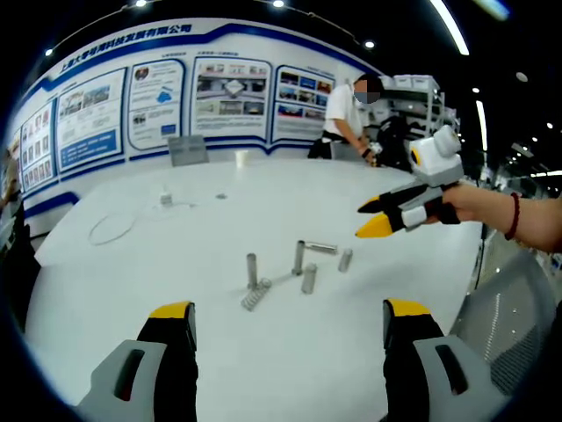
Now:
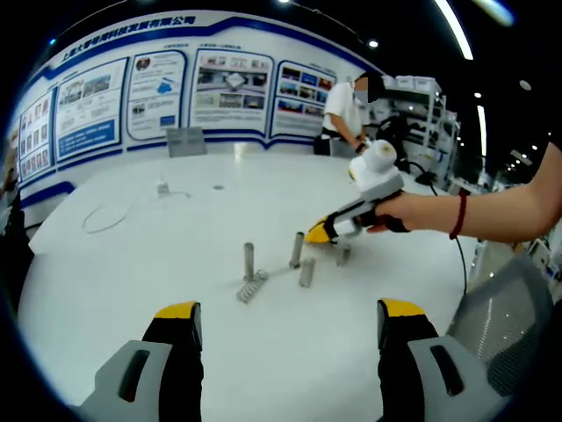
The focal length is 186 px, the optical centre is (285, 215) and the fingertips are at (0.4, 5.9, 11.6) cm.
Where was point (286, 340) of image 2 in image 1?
[289, 345]
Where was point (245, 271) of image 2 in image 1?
[248, 279]
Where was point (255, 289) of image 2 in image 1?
[259, 297]
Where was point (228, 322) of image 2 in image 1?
[233, 328]
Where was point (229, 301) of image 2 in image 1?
[233, 308]
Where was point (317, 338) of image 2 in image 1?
[320, 343]
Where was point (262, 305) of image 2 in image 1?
[267, 312]
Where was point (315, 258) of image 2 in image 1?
[317, 264]
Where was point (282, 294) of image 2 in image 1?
[285, 301]
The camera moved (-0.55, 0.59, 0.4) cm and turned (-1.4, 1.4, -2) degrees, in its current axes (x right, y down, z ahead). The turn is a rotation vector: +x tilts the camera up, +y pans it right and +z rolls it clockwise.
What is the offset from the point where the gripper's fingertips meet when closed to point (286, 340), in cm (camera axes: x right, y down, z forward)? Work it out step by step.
Match in image 1: (289, 345)
Lens distortion: too large to triangulate
Depth by eye ≈ 16.6 cm
Right of the camera ≈ 0.1 cm
Down from the camera ≈ 13.3 cm
Offset = (right, down, depth) - fingertips = (0.1, 13.3, 16.6) - (0.4, 5.9, 11.6) = (-0.3, 7.4, 5.0) cm
If I closed now, would that point be between the fingertips? no
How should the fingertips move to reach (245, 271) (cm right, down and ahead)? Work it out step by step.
Match in image 1: (248, 279)
Lens distortion: small
Without the rotation = (248, 279) rotated by (1.4, -1.4, 2) degrees = (241, 273)
Parallax in x = 241 - 245 = -4 px, too small to triangulate
Depth by eye ≈ 22.8 cm
Right of the camera ≈ -5.2 cm
Down from the camera ≈ 7.2 cm
Offset = (right, down, depth) - fingertips = (-5.2, 7.2, 22.8) - (0.4, 5.9, 11.6) = (-5.6, 1.3, 11.2) cm
If I closed now, would that point be between the fingertips? no
